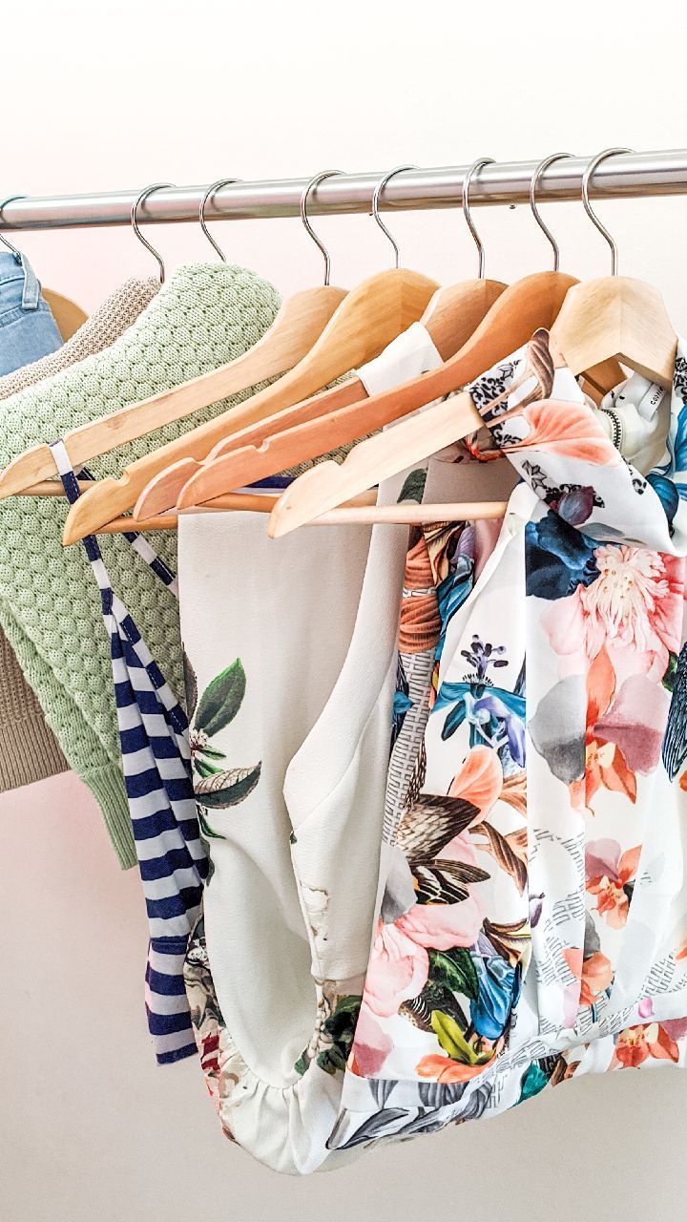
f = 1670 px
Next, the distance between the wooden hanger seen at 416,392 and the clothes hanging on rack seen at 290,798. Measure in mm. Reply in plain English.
distance from the wooden hanger seen at 416,392 to the clothes hanging on rack seen at 290,798 is roughly 241 mm
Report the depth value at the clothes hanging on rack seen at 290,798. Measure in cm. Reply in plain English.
The clothes hanging on rack seen at 290,798 sits 95.6 cm from the camera.
